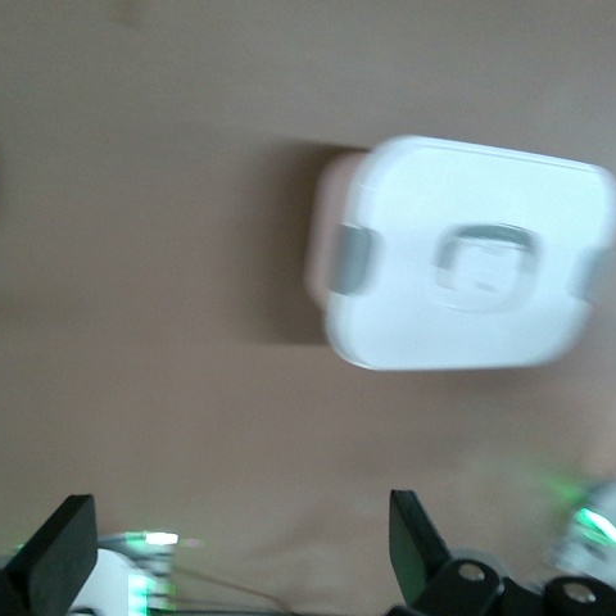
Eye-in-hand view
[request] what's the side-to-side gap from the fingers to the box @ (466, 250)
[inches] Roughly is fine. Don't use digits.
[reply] eight inches to the right
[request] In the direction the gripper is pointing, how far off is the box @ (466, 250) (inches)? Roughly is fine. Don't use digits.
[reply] fourteen inches
